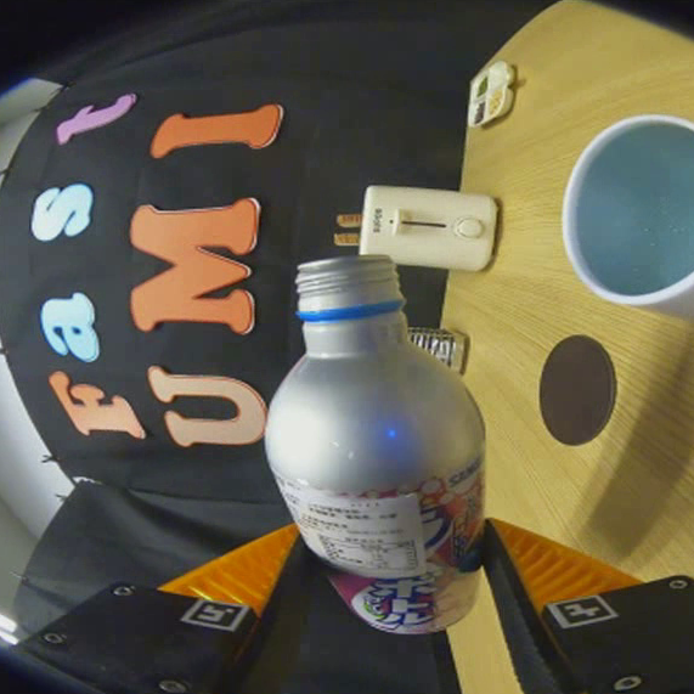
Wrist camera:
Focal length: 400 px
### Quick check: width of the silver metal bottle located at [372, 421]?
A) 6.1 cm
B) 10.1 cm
A

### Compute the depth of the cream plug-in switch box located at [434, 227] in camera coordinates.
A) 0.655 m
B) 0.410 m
B

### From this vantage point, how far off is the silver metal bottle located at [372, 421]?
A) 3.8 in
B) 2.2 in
A

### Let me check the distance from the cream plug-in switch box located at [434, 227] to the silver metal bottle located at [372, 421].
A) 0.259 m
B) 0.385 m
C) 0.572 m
B

